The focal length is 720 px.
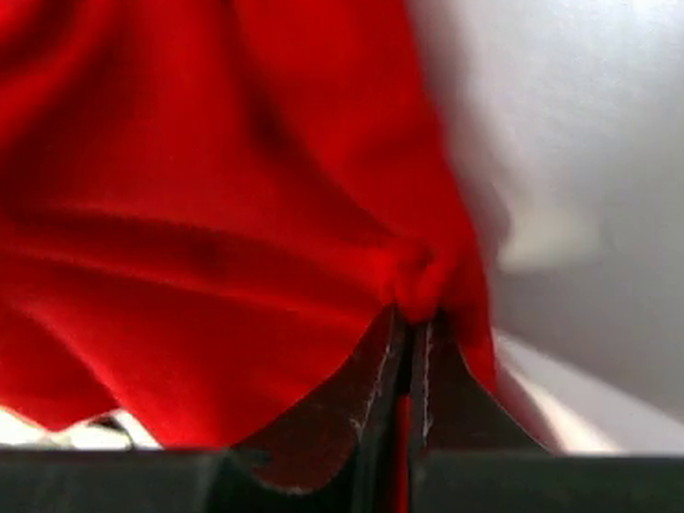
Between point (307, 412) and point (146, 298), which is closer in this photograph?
point (307, 412)

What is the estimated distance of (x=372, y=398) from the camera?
0.096 meters

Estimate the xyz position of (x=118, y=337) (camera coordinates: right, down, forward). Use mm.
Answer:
(-53, 20, 185)

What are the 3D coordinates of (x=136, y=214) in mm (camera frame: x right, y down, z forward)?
(-45, -10, 169)

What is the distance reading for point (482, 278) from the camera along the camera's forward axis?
0.131 m

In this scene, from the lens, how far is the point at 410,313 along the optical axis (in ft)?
0.447

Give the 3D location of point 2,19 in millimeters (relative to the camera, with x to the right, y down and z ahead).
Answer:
(-72, -51, 162)

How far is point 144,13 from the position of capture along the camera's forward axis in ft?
0.474

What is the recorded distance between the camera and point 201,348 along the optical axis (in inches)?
7.08

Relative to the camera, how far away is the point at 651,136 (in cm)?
8.7

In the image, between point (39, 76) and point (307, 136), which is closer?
point (307, 136)

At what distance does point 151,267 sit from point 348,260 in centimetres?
5.3

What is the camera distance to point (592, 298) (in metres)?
0.116

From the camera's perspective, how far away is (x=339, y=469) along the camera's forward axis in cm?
7.0

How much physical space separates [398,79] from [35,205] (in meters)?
0.103

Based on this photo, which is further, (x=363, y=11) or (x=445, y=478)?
(x=363, y=11)

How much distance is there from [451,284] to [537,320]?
0.018 metres

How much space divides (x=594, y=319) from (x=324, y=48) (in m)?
0.064

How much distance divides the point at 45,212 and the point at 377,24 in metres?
0.104

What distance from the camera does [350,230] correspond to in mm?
141

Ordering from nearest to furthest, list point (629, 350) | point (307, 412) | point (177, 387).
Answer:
1. point (307, 412)
2. point (629, 350)
3. point (177, 387)

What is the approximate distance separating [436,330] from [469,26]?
0.176 ft

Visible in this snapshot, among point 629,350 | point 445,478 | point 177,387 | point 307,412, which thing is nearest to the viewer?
point 445,478
